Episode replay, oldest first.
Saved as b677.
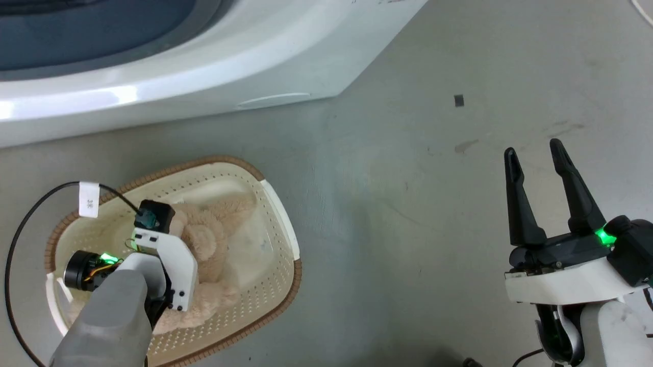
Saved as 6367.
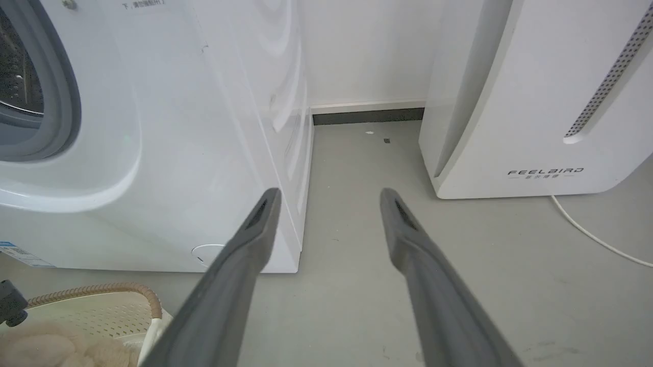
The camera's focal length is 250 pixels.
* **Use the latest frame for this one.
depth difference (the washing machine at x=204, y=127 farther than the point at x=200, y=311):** 16.8 centimeters
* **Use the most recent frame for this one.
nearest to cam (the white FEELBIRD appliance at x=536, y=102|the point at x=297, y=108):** the white FEELBIRD appliance at x=536, y=102
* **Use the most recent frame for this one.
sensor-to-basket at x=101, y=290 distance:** 33.6 centimeters
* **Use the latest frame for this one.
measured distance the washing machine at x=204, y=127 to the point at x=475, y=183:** 51.1 centimeters
